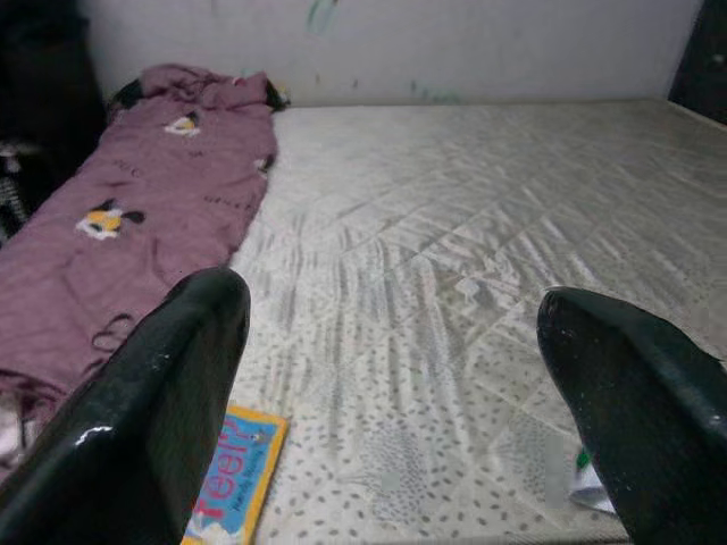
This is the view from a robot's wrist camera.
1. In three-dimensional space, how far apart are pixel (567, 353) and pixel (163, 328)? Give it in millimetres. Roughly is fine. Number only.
74
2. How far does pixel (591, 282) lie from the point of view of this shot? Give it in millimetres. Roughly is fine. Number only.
716
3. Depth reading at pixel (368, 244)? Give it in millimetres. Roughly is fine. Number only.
804
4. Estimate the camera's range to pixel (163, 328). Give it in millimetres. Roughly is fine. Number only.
71
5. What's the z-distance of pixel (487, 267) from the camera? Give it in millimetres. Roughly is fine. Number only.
749
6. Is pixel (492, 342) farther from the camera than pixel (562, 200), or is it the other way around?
pixel (562, 200)
